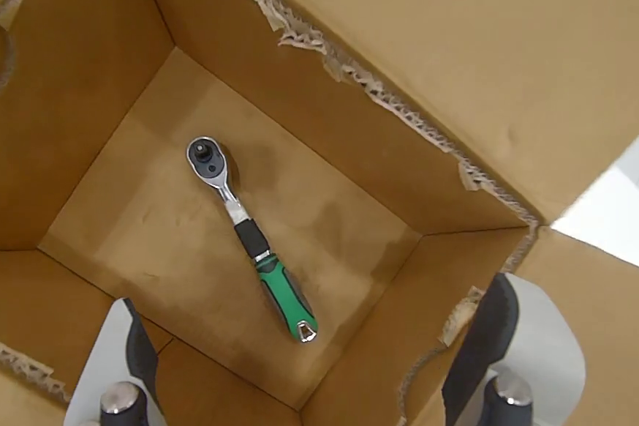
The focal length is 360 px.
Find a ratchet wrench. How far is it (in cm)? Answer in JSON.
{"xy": [251, 238], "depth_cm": 31.3}
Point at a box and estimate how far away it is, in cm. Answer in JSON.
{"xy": [85, 95], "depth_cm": 24.0}
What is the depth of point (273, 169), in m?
0.33
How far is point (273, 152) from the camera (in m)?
0.33
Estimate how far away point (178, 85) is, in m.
0.31
